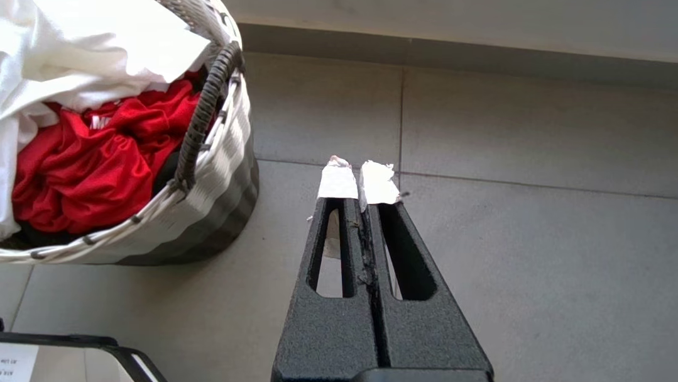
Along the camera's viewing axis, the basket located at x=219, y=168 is 40.7cm out.
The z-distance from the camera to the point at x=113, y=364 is 38.9cm.
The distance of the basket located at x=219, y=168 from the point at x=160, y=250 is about 14.7cm.
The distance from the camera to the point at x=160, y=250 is 47.6cm.
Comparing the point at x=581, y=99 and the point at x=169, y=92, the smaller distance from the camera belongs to the point at x=169, y=92.
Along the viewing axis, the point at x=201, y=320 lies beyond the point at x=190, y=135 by 33.0cm.
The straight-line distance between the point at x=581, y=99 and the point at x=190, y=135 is 77.0cm.
